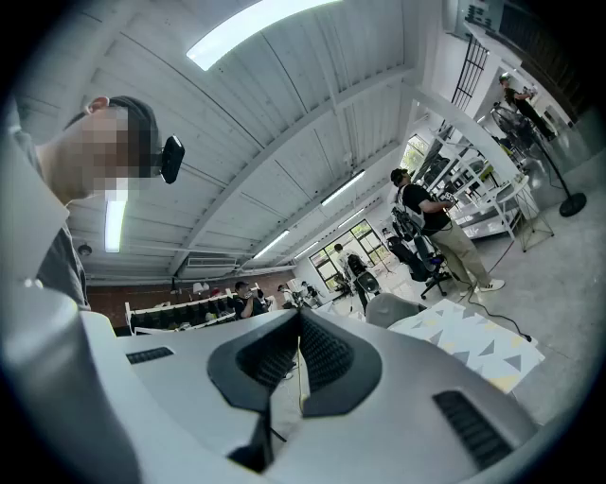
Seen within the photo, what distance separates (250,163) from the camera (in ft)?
5.610

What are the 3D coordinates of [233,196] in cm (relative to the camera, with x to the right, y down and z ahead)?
(-98.0, -60.4, 183.7)

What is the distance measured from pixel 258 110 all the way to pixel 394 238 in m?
2.369

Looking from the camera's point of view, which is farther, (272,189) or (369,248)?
(369,248)

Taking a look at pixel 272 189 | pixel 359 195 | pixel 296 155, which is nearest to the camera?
pixel 296 155

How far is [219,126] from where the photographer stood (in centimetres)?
112.5

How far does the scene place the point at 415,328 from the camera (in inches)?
22.77

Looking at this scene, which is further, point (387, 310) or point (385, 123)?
point (385, 123)

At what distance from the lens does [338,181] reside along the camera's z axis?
3.274 meters

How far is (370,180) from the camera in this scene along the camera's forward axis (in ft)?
13.447

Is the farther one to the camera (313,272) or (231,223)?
(313,272)

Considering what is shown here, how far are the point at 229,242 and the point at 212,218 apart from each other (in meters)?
1.222

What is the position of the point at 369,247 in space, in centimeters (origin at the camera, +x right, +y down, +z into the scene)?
(237.5, 29.0, 482.6)

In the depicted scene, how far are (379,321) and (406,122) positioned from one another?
3569 millimetres

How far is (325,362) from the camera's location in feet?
0.244

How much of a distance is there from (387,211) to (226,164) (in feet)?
17.241

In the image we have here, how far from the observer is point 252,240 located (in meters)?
3.609

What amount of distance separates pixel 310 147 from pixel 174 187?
2.010 m

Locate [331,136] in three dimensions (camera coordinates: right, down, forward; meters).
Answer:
(0.467, -1.685, 2.020)

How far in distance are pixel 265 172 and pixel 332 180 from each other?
1730 mm

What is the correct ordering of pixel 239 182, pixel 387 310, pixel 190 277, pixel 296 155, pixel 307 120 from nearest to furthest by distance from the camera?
1. pixel 387 310
2. pixel 307 120
3. pixel 239 182
4. pixel 296 155
5. pixel 190 277

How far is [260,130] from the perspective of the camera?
4.685ft

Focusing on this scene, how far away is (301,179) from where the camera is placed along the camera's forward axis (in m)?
2.605
